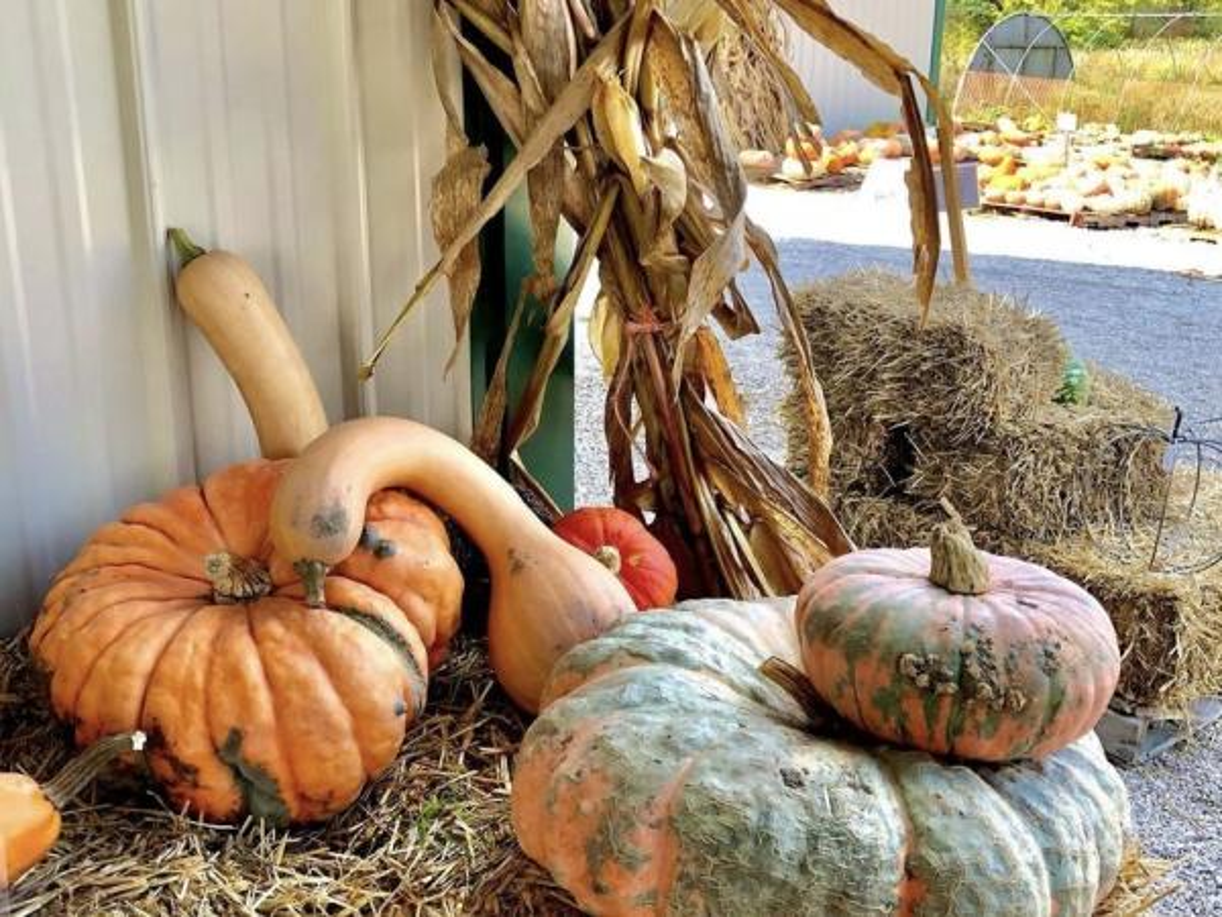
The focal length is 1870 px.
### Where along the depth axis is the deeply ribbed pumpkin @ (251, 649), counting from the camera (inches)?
63.9 inches

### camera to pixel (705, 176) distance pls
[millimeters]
1892 millimeters

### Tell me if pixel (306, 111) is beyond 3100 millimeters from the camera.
no

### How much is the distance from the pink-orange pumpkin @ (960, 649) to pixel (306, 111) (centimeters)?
91.0 centimeters

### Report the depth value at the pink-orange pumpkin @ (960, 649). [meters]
1.478 meters

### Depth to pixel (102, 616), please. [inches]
64.7 inches

